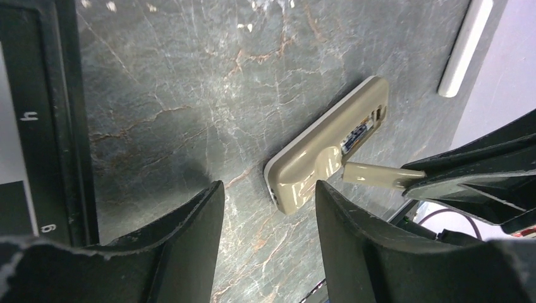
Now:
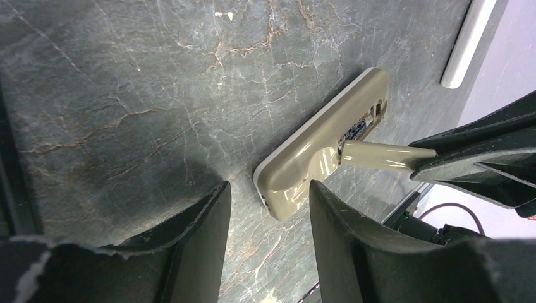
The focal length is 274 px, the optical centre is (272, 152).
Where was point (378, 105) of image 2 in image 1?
[379, 110]
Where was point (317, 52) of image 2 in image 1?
[323, 60]
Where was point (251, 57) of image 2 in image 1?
[266, 63]
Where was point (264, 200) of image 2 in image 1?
[273, 194]
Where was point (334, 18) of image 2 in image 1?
[338, 30]
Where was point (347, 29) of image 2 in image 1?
[350, 40]
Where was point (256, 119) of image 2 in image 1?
[269, 119]
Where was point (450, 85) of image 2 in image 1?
[447, 94]
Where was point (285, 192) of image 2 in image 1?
[293, 186]
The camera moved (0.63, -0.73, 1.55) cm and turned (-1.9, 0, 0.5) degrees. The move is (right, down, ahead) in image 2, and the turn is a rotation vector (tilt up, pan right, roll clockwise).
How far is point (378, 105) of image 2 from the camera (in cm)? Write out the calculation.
Match in image 1: (379, 110)
Lens distortion: small
Without the rotation = (379, 110) rotated by (1.9, 0, -0.5) degrees = (379, 100)
Parallax in y = 100 - 105 = -5 px, too small to triangulate
Depth ~ 20.3 cm
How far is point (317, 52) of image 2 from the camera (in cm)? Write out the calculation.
Match in image 1: (323, 60)
Lens distortion: small
Without the rotation = (323, 60) rotated by (1.9, 0, -0.5) degrees = (323, 49)
Parallax in x = 323 - 317 = 6 px, too small to triangulate
Depth ~ 16.4 cm
